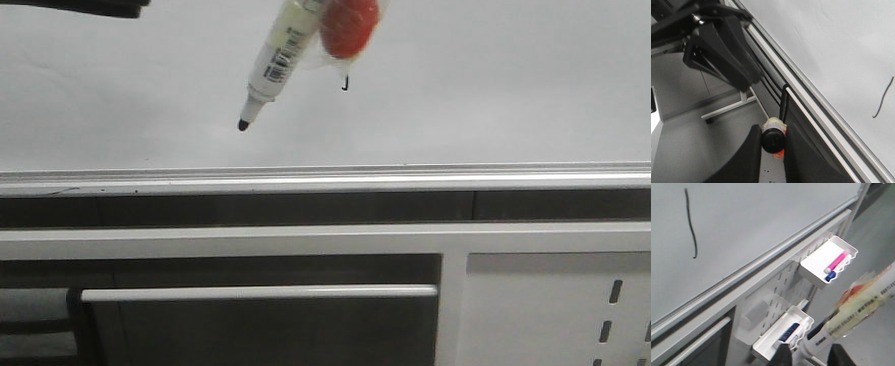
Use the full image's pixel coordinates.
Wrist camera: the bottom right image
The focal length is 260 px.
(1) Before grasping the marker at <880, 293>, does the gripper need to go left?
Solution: No.
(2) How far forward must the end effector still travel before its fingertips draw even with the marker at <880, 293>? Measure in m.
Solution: 0.044 meters.
